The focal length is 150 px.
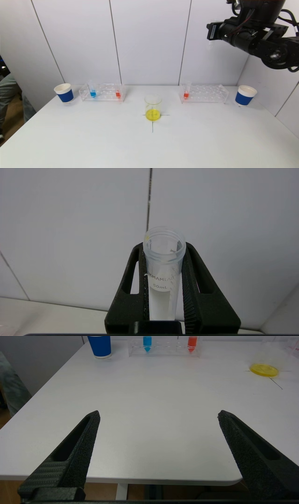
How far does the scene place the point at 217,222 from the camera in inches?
12.35

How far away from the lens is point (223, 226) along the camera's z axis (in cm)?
31.9

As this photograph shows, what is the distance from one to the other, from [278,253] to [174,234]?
32.1cm

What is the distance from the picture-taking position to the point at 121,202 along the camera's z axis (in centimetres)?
30.6

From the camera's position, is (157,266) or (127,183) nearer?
(157,266)

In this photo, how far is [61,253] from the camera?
397 millimetres

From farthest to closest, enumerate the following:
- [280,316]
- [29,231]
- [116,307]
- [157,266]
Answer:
[280,316]
[29,231]
[157,266]
[116,307]

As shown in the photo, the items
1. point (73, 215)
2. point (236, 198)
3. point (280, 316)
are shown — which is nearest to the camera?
point (236, 198)

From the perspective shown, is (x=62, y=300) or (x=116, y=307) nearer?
(x=116, y=307)

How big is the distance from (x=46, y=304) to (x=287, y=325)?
740 millimetres

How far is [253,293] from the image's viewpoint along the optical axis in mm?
420

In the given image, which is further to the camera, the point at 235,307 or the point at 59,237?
the point at 235,307

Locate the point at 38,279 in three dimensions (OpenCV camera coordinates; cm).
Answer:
(-34.2, 7.9, 46.2)

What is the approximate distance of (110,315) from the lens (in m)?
0.10

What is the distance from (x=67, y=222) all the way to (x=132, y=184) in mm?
176

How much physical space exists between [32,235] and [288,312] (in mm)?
704

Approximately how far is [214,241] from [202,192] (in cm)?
11.3

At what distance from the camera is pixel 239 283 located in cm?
40.3

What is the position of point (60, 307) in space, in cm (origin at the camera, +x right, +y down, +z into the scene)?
(-30.4, 18.2, 51.2)

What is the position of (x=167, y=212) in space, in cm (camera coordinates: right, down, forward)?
(3.4, -8.5, 31.1)

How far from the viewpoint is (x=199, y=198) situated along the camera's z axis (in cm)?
29.0

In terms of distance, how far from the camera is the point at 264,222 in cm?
30.7

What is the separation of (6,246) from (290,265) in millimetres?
718
